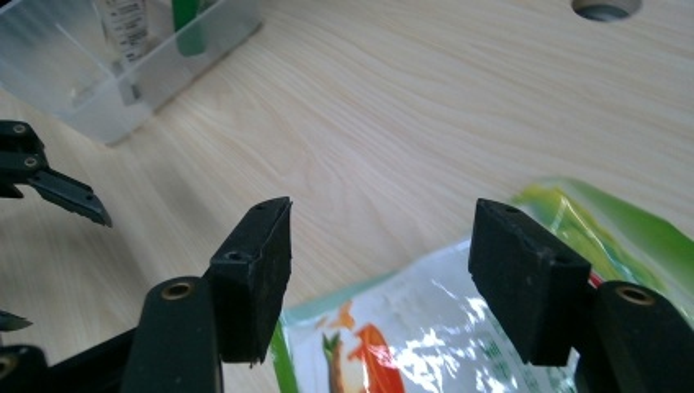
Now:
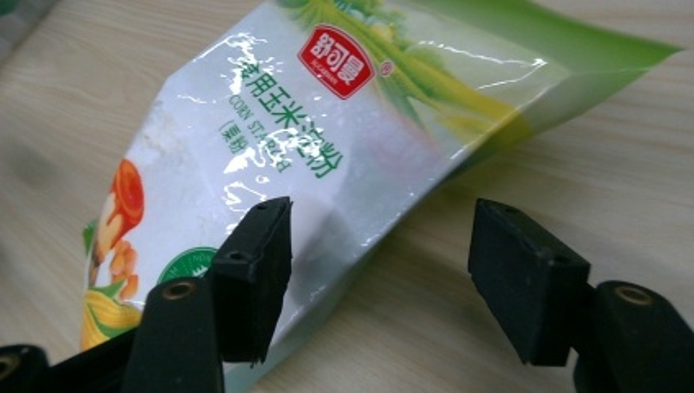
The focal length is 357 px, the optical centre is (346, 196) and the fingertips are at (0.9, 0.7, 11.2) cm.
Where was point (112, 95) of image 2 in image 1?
[291, 174]
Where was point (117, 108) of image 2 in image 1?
[296, 192]
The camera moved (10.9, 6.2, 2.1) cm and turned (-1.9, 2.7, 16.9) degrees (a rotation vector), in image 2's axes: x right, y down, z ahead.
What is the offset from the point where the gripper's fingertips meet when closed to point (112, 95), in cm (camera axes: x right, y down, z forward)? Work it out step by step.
In image 1: (291, 174)
Lens distortion: small
With the camera's turn undone = (291, 174) rotated by (1.9, -2.7, -16.9) degrees = (268, 182)
Shift in x = 268 - 112 = 156 px
Pixels from centre = 268 - 346 = -78 px
Depth = (focal length × move right - pixels from centre × move ahead) / shift = (357 × 10.9 - (-78) × 2.1) / 156 = (3891.3 - (-163.8)) / 156 = 4055.1 / 156 = 26.0 cm
Right of the camera ≈ -17.3 cm
Down from the camera ≈ -7.4 cm
From the fingertips = (right, down, depth) - fingertips = (-17.3, -7.4, 26.0) - (0.9, 0.7, 11.2) = (-18.2, -8.1, 14.8) cm
Would closing now pinch that exact spot? no
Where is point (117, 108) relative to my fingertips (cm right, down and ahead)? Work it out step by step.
In image 1: (296, 192)
Lens distortion: small
With the camera's turn undone = (296, 192) rotated by (1.9, -2.7, -16.9) degrees = (278, 198)
Shift in x = 278 - 117 = 161 px
Pixels from centre = 278 - 346 = -68 px
Depth = (focal length × move right - pixels from centre × move ahead) / shift = (357 × 10.9 - (-68) × 2.1) / 161 = (3891.3 - (-142.8)) / 161 = 4034.1 / 161 = 25.1 cm
Right of the camera ≈ -16.3 cm
Down from the camera ≈ -6.2 cm
From the fingertips = (right, down, depth) - fingertips = (-16.3, -6.2, 25.1) - (0.9, 0.7, 11.2) = (-17.2, -6.9, 13.9) cm
Would closing now pinch that exact spot? no
